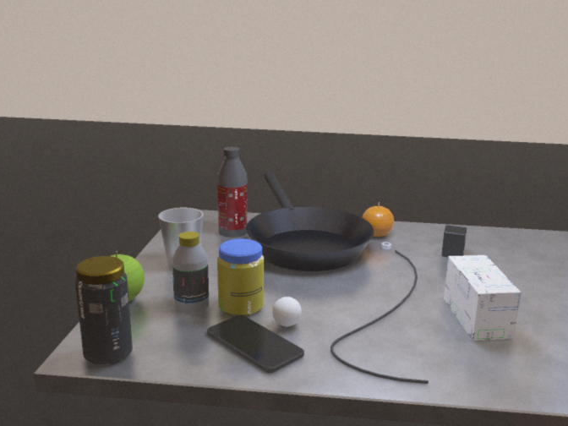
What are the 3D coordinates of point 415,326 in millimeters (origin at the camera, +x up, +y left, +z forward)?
(-169, -196, 950)

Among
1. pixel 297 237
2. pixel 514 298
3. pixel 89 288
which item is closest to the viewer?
pixel 89 288

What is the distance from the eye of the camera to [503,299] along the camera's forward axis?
35.14 inches

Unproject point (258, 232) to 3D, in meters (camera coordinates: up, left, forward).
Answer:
(-0.038, 0.049, 1.239)

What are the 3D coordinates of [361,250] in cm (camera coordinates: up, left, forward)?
(-6.8, -13.9, 115.1)

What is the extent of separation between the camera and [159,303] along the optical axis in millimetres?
1012

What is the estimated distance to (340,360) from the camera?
85.9cm

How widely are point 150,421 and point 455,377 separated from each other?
1314 millimetres

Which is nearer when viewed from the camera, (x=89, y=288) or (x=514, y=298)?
(x=89, y=288)

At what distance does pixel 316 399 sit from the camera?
795 mm

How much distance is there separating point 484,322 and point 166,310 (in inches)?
18.61

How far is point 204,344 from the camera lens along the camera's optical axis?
2.958ft

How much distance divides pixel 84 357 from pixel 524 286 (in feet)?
2.32

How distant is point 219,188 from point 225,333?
1.324 feet

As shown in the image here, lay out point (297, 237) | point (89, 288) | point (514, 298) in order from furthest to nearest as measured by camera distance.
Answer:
point (297, 237) → point (514, 298) → point (89, 288)

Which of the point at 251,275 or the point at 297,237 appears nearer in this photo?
the point at 251,275

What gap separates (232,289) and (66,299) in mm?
1869

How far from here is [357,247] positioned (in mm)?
1120

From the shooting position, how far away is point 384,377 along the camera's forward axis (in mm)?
824

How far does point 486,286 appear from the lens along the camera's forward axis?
2.978 feet

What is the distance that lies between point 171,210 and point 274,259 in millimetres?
202

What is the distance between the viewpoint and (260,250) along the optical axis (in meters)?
0.96
